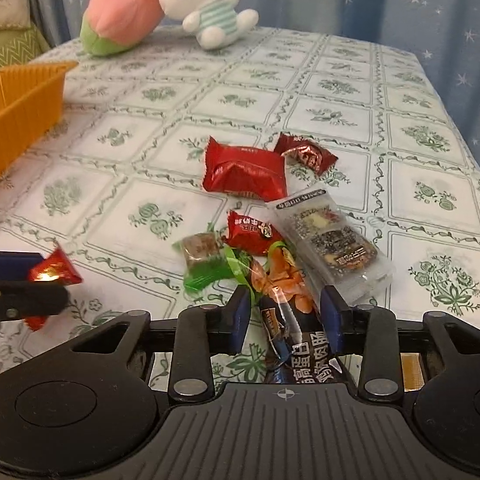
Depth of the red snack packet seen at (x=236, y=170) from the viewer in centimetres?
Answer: The z-distance from the camera to the red snack packet seen at (x=236, y=170) is 21.6 centimeters.
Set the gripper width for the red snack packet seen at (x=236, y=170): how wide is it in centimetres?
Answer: The estimated width of the red snack packet seen at (x=236, y=170) is 3.5 centimeters.
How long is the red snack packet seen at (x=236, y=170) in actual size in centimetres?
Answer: Taking its longest dimension, the red snack packet seen at (x=236, y=170) measures about 5.7 centimeters.
